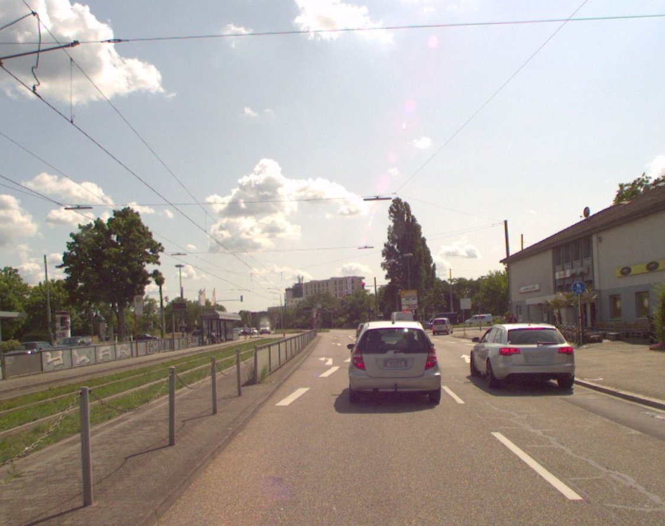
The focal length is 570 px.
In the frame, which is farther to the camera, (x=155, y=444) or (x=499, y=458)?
(x=155, y=444)

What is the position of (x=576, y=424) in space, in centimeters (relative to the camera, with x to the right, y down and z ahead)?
(354, 233, 816)

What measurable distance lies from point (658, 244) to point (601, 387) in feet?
71.3

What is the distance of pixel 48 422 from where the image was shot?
10345mm

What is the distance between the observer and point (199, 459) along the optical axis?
238 inches

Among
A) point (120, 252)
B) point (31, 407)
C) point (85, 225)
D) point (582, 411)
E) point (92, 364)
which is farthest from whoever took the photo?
point (85, 225)

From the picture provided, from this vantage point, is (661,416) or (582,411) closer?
(661,416)

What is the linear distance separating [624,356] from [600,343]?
7064 millimetres

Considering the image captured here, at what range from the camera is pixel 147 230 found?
57.0 m

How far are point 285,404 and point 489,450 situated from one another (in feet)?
16.5

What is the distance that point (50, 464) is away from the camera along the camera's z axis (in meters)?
6.24

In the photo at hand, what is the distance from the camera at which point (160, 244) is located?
59573 millimetres

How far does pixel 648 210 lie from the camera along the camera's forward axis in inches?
1205

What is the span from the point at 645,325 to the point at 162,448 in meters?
30.7

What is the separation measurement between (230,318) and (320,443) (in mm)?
49385

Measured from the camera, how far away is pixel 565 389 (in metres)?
12.4

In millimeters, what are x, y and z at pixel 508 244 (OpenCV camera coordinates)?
(18540, -1797, 61072)

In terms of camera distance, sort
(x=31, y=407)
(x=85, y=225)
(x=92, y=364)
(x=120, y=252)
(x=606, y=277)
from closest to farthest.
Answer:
(x=31, y=407) < (x=92, y=364) < (x=606, y=277) < (x=120, y=252) < (x=85, y=225)

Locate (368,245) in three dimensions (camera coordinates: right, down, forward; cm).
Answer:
(371, -158, 6122)

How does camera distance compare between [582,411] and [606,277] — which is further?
[606,277]

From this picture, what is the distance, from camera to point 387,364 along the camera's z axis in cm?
1041

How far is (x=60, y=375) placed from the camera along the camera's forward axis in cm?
2037

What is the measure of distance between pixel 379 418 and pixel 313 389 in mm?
4390
